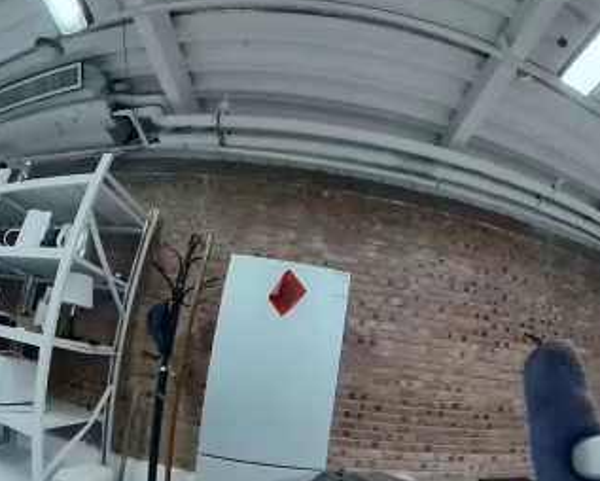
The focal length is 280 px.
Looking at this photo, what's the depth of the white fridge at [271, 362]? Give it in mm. 1054
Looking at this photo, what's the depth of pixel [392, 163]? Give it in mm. 1943
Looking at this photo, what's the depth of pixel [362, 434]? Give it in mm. 1405
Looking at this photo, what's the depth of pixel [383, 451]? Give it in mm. 1350
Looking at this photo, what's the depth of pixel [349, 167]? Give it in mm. 2040
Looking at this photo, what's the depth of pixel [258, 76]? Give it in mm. 2007
